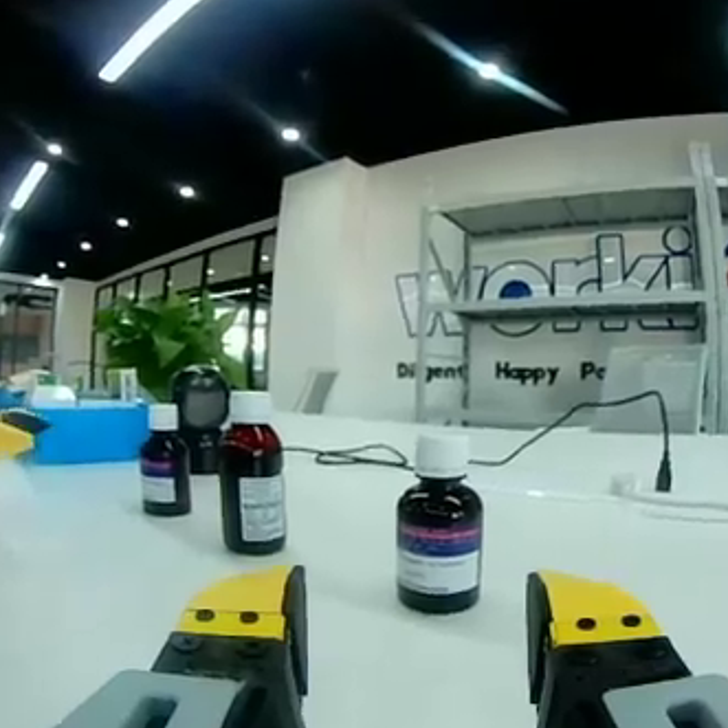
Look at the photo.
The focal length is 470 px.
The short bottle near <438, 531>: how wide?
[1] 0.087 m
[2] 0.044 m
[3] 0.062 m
[2]

